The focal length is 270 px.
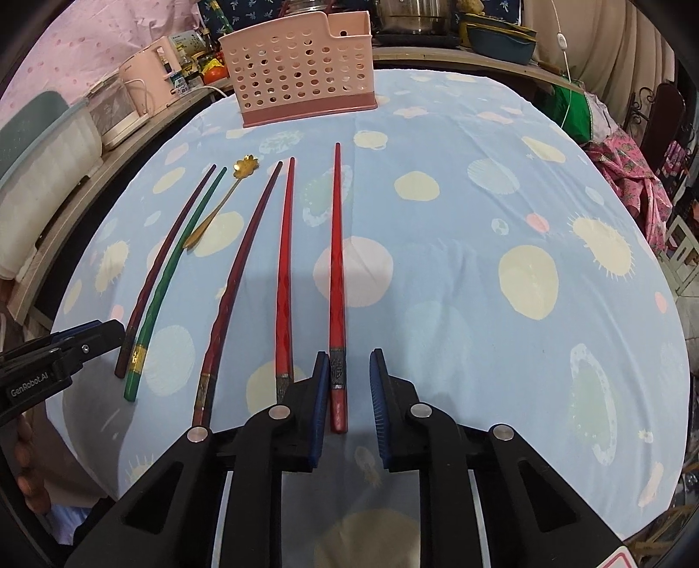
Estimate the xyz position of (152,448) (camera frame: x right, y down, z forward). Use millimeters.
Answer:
(-117, 91, 107)

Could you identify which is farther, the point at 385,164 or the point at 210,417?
the point at 385,164

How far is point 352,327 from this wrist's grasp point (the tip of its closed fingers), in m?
0.021

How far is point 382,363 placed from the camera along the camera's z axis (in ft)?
0.355

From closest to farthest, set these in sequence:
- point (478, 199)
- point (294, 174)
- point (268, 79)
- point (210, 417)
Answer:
point (210, 417)
point (478, 199)
point (294, 174)
point (268, 79)

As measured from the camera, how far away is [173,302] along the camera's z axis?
161 mm

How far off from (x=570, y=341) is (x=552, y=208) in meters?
0.113

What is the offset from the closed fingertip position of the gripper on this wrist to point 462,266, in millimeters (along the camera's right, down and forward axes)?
(63, -52, 16)

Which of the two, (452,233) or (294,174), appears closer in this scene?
(452,233)

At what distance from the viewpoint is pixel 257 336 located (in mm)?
139

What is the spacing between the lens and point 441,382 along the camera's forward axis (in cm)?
11.5

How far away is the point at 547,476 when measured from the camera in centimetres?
4.4

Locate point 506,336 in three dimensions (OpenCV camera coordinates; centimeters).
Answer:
(8.0, 2.2, 12.1)

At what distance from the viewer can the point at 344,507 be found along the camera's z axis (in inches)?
3.50

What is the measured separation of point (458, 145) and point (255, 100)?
10.18 inches

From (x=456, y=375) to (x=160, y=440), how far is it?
0.544 ft

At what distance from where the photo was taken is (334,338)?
13.2 cm

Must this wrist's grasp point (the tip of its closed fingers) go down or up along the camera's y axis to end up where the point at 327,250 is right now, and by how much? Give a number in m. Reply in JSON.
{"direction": "up", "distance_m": 0.063}

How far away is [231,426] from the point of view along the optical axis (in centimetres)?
11.4

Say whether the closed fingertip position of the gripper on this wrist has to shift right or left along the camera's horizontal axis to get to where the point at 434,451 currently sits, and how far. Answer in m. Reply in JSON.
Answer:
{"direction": "right", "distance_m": 0.021}

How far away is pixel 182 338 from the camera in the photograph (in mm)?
144

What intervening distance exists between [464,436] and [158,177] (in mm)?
424

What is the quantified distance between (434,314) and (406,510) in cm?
9.6

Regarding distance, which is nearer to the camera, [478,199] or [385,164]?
[478,199]

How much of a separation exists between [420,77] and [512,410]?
0.541 metres

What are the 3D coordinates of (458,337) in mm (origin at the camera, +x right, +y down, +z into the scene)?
(53, 22, 125)

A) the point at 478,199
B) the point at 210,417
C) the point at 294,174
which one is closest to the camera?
the point at 210,417
